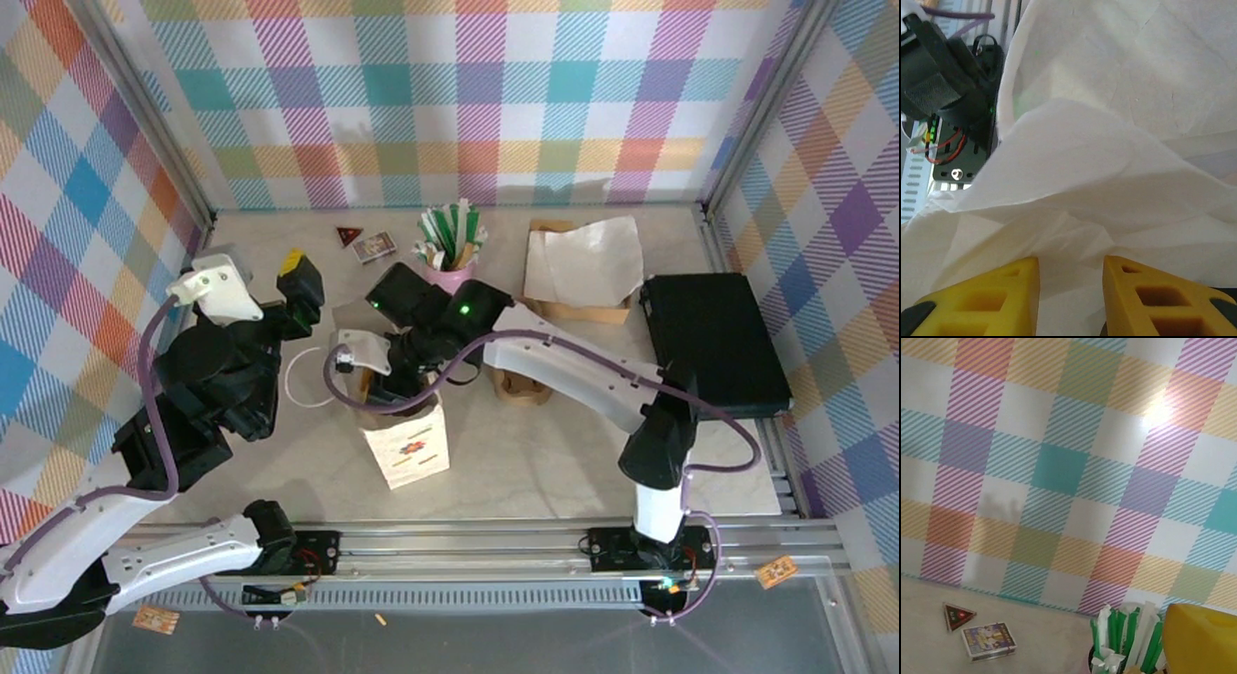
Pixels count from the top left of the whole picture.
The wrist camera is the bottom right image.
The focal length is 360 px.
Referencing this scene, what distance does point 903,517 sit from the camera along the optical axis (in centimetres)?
67.5

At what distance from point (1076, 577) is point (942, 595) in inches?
10.91

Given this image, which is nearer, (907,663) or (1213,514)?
(907,663)

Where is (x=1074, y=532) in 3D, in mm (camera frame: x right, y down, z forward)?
(10, 53, 724)

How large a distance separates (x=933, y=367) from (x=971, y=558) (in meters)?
0.38

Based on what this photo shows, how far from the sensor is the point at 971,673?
1.885ft

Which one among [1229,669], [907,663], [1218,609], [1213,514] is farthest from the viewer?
[1218,609]

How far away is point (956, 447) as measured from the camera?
62.2 cm

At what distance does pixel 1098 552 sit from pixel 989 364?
1.378 feet

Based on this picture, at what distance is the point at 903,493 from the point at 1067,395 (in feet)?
1.18

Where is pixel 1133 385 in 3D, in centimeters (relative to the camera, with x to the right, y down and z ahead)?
(10.6, -20.0, 60.3)

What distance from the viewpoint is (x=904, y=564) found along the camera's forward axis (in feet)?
2.37

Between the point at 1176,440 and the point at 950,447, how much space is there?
1.315ft

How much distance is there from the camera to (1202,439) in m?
0.66

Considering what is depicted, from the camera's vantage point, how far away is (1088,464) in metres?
0.66

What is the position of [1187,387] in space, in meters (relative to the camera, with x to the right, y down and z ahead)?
(0.194, -0.197, 0.613)

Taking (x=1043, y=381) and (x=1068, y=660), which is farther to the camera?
(x=1068, y=660)

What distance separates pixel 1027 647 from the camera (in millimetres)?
663

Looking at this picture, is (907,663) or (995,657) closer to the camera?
(907,663)

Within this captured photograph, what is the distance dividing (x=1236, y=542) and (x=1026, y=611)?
44.5 cm

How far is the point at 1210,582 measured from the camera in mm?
808

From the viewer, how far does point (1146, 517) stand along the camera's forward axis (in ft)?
2.37

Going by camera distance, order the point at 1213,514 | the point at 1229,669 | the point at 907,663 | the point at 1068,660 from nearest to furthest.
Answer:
1. the point at 1229,669
2. the point at 907,663
3. the point at 1068,660
4. the point at 1213,514
